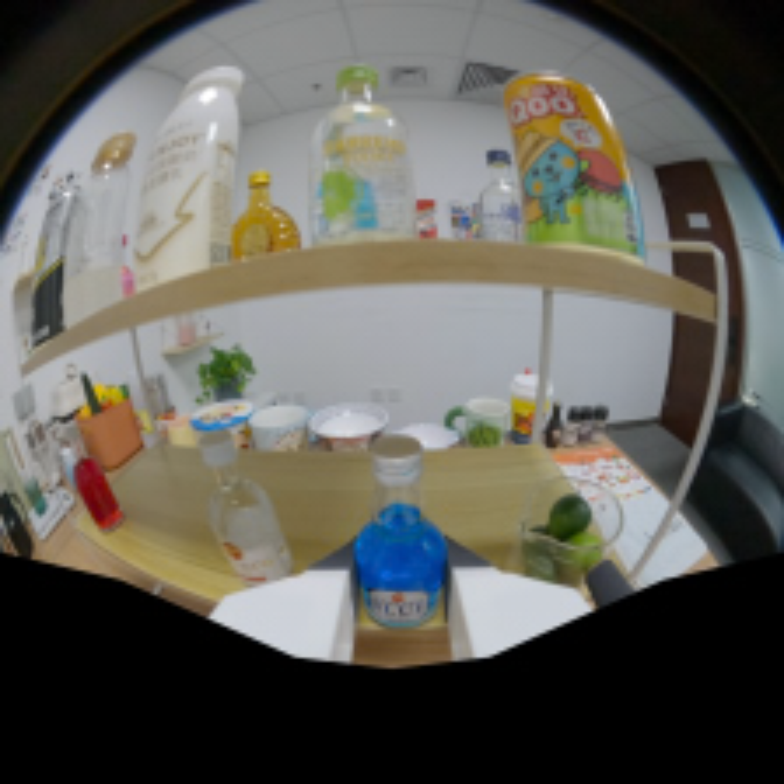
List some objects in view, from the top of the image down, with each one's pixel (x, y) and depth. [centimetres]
1. clear glass bottle: [362, 187], 8.0 cm
2. clear glass bottle: [498, 204], 16.4 cm
3. small amber bottle: [264, 229], 18.2 cm
4. green potted plant: [225, 376], 126.3 cm
5. white bottle: [526, 386], 54.8 cm
6. glass mug: [488, 425], 54.9 cm
7. white bowl: [344, 425], 56.7 cm
8. white bowl: [428, 435], 59.1 cm
9. green lime: [568, 516], 13.4 cm
10. clear glass bottle: [243, 519], 12.9 cm
11. green lime: [586, 551], 11.2 cm
12. glass bowl: [544, 558], 12.6 cm

